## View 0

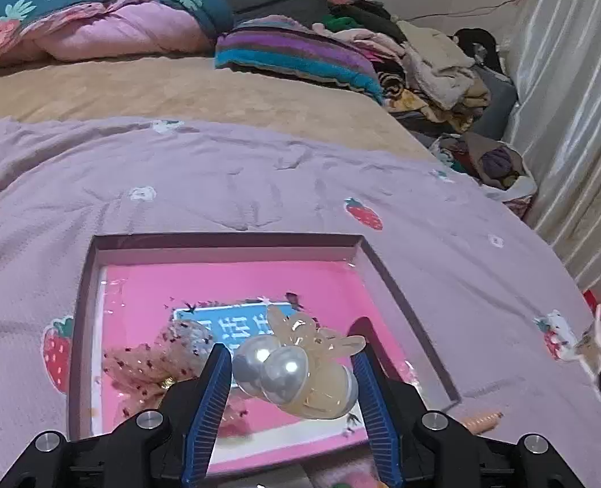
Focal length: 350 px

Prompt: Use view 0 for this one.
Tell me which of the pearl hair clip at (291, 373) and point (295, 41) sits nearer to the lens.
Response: the pearl hair clip at (291, 373)

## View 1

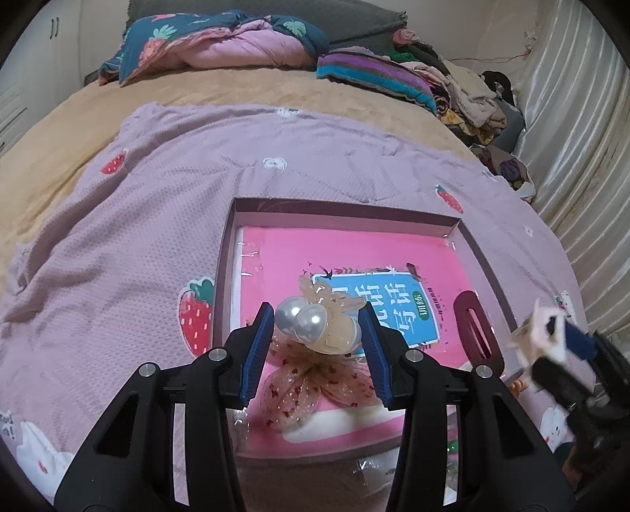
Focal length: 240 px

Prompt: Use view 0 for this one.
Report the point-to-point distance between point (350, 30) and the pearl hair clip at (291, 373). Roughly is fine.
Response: 1771 millimetres

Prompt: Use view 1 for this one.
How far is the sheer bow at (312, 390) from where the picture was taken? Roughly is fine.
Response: 145 millimetres

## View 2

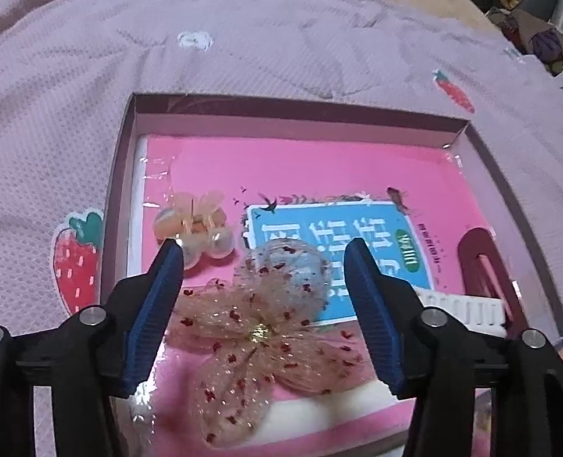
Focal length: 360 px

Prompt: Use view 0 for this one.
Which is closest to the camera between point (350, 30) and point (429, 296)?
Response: point (429, 296)

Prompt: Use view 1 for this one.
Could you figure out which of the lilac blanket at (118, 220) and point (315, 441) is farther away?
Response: the lilac blanket at (118, 220)

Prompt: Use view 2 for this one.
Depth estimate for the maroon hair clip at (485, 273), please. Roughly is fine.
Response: 235 millimetres

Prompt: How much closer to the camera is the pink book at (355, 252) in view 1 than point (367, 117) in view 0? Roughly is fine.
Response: 705 millimetres

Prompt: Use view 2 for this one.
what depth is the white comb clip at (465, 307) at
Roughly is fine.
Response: 190 millimetres

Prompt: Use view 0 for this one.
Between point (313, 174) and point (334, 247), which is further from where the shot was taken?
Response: point (313, 174)

